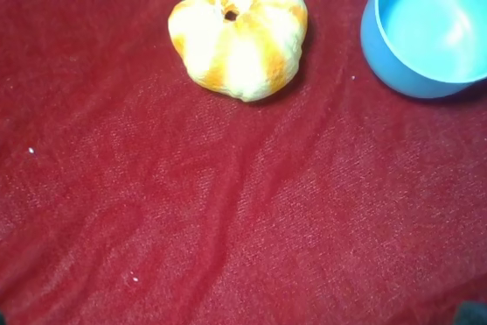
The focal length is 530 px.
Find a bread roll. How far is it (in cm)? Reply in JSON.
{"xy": [240, 45], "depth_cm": 39.0}
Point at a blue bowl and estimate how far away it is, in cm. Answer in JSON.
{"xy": [427, 45], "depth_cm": 44.4}
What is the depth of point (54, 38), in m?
0.428
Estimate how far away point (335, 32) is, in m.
0.443
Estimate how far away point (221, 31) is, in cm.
39.5
